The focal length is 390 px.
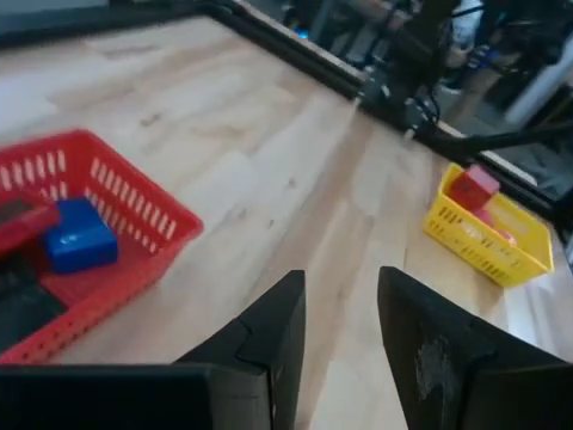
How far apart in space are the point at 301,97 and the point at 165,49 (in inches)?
8.17

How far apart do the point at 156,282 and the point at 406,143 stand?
1.686ft

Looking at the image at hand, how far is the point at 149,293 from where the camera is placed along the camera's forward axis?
0.268m

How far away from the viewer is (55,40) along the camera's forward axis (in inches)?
17.36

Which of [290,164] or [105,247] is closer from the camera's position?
[105,247]

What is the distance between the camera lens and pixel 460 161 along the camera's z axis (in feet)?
2.210

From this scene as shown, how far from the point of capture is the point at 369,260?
0.386m

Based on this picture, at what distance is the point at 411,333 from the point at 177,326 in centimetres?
21.0

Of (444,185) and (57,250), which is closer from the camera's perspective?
(57,250)

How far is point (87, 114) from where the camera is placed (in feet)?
1.236

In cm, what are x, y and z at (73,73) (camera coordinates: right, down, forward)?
(-22.0, -14.7, 41.3)

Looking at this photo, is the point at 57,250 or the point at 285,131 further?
the point at 285,131

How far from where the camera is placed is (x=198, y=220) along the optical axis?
0.250 meters

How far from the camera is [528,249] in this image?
0.479 m

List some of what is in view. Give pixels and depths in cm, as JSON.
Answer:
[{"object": "basket", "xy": [147, 210], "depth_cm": 26.7}]

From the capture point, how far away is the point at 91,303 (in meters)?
0.196

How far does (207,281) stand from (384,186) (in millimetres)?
302

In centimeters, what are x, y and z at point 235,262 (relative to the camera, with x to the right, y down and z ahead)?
(-4.1, 3.8, 31.7)
